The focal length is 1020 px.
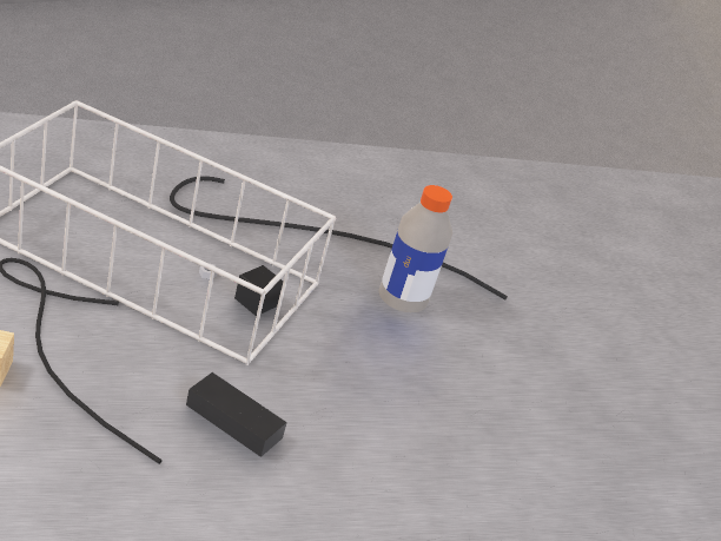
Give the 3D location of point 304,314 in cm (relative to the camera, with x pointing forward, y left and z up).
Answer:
(104.2, 5.7, -4.5)

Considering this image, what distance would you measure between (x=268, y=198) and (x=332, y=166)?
128 mm

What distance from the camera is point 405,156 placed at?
1.358m

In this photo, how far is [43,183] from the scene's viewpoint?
43.21 inches

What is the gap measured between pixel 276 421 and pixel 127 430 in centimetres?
12.6

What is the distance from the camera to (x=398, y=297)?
1.076 m

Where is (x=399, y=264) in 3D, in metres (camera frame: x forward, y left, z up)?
(1.058, -0.041, 0.006)

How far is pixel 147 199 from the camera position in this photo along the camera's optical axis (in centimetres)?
113.7

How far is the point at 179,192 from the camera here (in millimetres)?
1163

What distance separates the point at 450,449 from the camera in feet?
3.072

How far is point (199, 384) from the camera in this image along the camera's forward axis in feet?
2.937

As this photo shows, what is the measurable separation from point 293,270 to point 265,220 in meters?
0.091

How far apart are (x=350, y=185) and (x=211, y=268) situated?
38.0 cm

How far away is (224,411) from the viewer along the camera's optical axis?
2.875 feet

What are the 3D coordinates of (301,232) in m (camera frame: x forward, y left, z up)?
(1.157, 0.068, 0.043)

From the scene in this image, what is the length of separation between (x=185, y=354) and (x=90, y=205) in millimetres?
247

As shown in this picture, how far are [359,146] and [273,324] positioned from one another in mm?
424

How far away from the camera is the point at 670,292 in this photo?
124.3 cm
